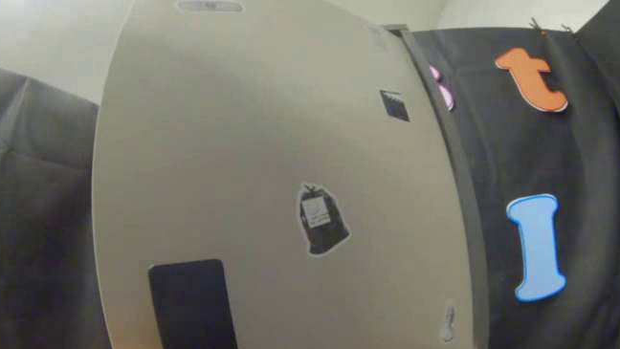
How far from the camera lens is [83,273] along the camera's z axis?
2.309 ft

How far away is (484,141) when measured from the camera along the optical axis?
2.446 ft

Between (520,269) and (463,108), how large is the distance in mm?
508

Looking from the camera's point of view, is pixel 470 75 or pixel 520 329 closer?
pixel 520 329

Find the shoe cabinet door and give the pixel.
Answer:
[272,207]

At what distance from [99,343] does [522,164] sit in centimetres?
131.9

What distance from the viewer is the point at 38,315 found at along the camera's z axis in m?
0.493

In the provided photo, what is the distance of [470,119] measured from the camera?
775 millimetres

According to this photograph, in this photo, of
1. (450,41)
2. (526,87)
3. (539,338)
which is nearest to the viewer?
(539,338)

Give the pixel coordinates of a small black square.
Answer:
[393, 103]

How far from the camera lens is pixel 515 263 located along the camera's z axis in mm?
636

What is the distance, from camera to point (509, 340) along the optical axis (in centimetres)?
58.0

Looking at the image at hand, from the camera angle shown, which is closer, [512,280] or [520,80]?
[512,280]

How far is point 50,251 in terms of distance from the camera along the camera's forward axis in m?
0.617

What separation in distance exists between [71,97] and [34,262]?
644 millimetres

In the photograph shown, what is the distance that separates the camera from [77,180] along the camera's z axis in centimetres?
80.2

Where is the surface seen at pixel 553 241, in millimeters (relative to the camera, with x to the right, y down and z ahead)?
(619, 142, 604)

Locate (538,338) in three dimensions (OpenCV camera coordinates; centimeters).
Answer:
(61.3, 43.0, 54.6)

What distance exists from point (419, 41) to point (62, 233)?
126.1 cm
